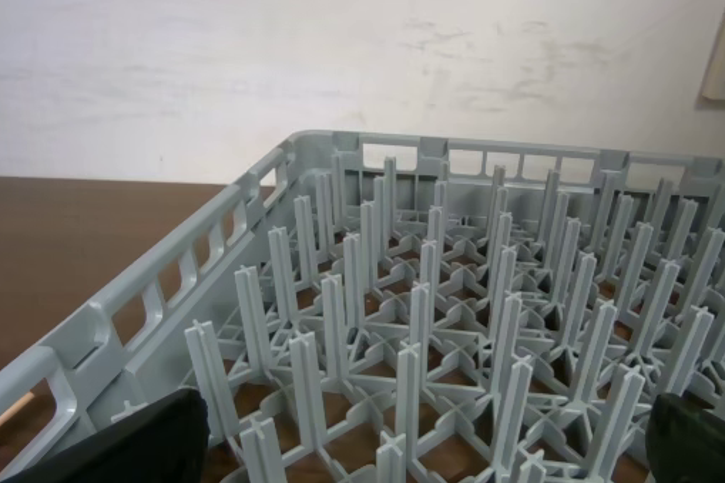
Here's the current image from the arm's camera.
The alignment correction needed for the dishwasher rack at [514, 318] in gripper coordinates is 2 inches right and 3 inches down.
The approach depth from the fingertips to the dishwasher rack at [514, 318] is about 6 inches.
